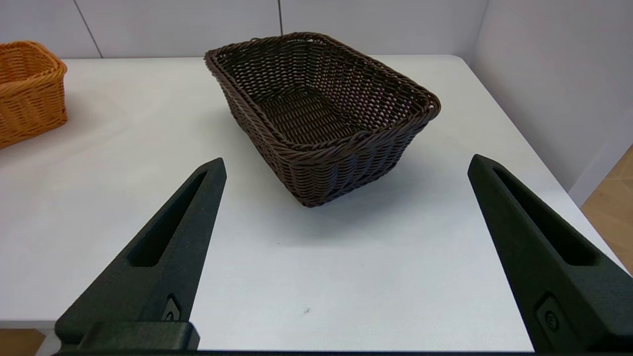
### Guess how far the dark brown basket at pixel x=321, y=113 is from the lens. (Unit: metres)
About 0.500 m.

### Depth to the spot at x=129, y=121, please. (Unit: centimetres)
About 51.3 cm.

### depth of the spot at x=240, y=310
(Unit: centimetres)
About 27.4 cm.

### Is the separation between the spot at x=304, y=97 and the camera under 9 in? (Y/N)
N.

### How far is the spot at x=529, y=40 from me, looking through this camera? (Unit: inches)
About 19.3 in.

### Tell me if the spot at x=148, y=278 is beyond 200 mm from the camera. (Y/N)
N.

